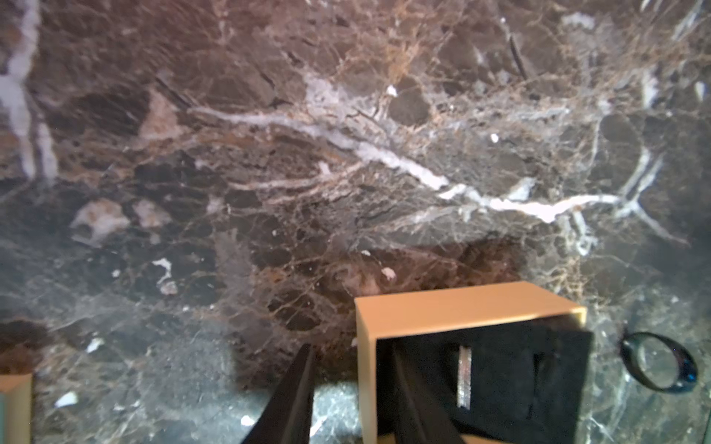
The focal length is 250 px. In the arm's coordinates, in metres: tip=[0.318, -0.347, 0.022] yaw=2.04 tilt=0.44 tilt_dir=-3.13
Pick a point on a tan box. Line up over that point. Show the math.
Tan box: at (401, 315)
Spot straight below the gripper: (349, 356)
Gap right in the picture ≈ 0.015 m
Gap up in the picture ≈ 0.019 m
Picture right, in the arm's axes = (cos(yaw), sin(yaw)) = (cos(2.04), sin(2.04)) = (-0.452, 0.892)
Picture up, in the arm's axes = (-sin(yaw), cos(yaw)) = (-0.892, -0.452)
Move = gap right · picture right + gap up · picture up = 0.015 · (-0.452, 0.892) + 0.019 · (-0.892, -0.452) = (-0.024, 0.005) m
New position = tip + move = (0.318, -0.347) + (-0.024, 0.005) = (0.294, -0.342) m
Distance to move = √((-0.024)² + 0.005²) = 0.025 m
Lined up already (within 0.02 m)? 0.025 ≥ 0.02, so no
